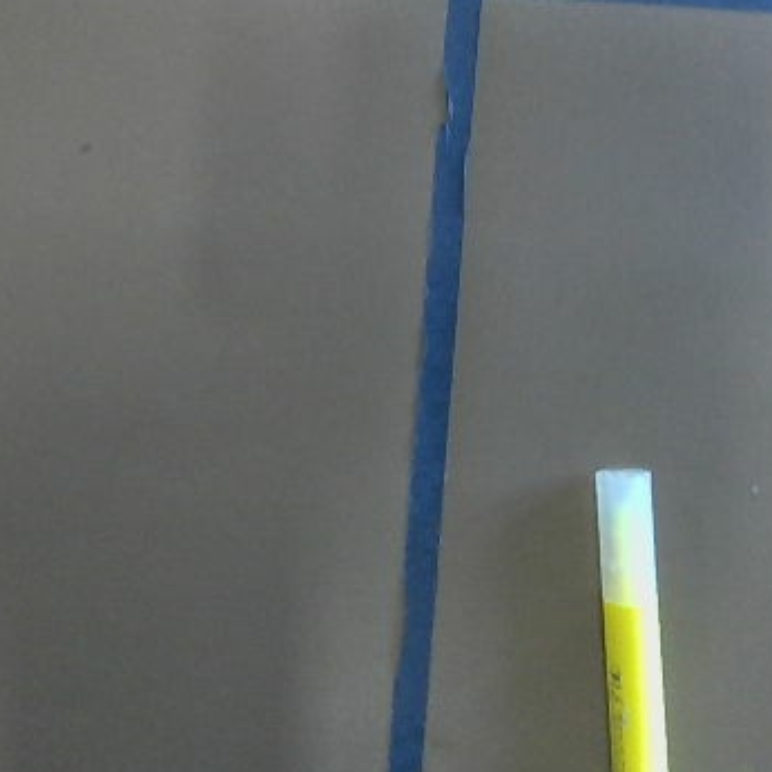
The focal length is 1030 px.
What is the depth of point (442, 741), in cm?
30.0
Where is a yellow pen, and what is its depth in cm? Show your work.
Pixel: (623, 489)
Endpoints: (603, 626), (659, 623)
Apparent span = √((659 - 603)² + (626 - 623)²) = 56 px
Real span ≈ 1.6 cm
Depth = focal length · real span / apparent span = 1030 · 1.6 / 56 = 29.4 cm
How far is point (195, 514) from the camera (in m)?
0.303
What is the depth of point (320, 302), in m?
0.306
